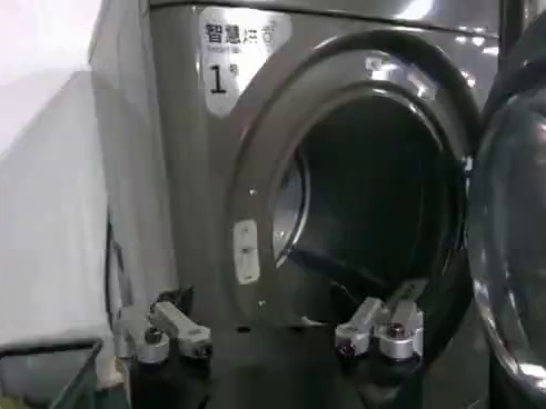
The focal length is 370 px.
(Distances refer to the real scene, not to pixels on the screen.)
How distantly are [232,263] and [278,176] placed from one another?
13.6 cm

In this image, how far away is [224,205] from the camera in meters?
0.471

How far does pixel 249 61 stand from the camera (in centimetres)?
46.3

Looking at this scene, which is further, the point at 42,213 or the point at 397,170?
the point at 42,213

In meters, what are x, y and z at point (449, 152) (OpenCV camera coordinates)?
(0.310, -0.091, 0.667)

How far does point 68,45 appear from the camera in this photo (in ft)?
3.464

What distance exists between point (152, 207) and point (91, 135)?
710mm

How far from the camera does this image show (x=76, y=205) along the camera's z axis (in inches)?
42.49

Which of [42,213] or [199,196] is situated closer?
[199,196]

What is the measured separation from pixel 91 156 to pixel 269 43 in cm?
83.6

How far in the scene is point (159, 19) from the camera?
427 millimetres

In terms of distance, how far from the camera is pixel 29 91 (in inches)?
39.73

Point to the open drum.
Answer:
(370,200)

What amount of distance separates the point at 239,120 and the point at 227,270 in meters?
0.197

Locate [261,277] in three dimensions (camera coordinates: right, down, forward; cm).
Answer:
(-1.7, 10.3, 51.8)

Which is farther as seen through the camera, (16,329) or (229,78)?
(16,329)

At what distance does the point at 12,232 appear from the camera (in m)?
0.995

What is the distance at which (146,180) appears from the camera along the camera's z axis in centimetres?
55.1
